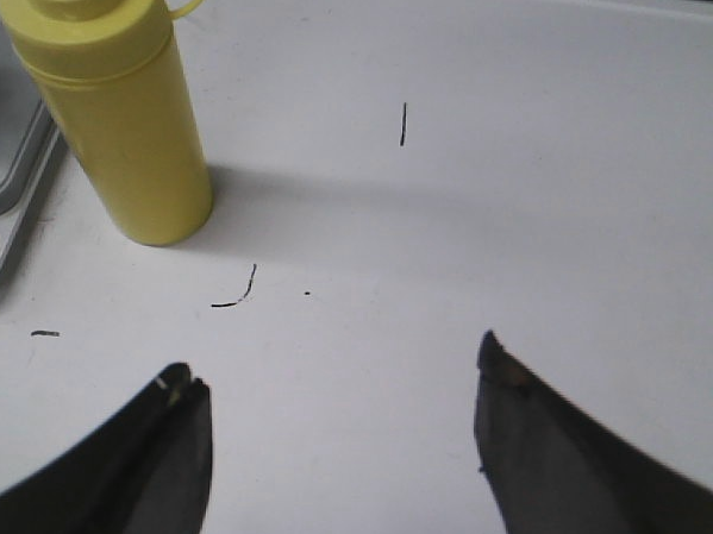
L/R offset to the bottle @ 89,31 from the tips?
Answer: 9.2 centimeters to the left.
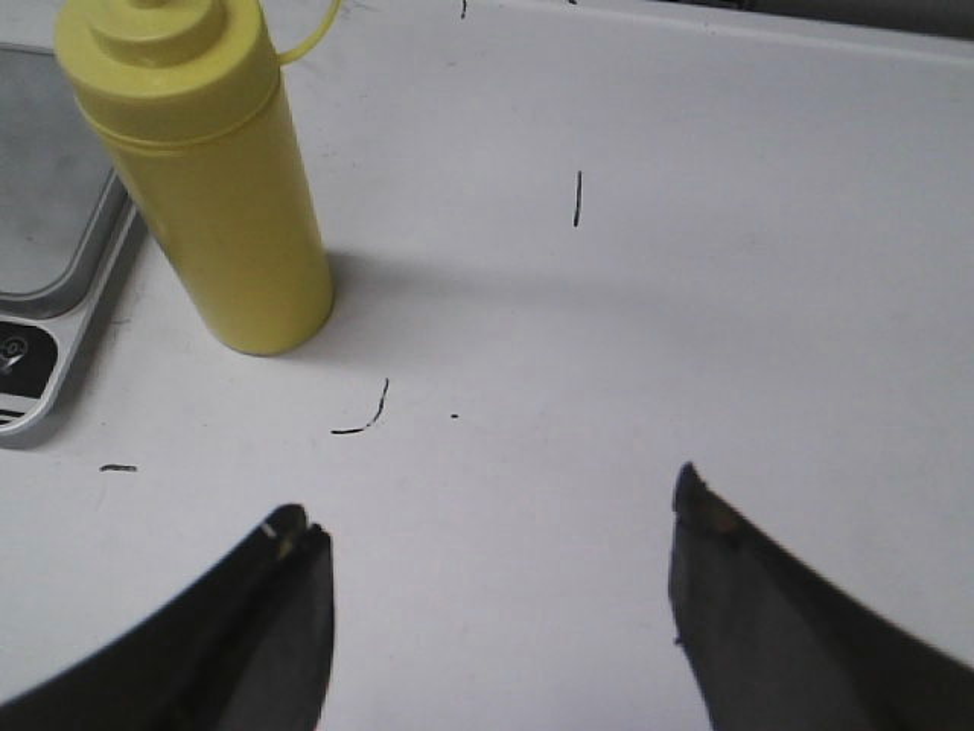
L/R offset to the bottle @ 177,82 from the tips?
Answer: 9.2 centimeters to the left.
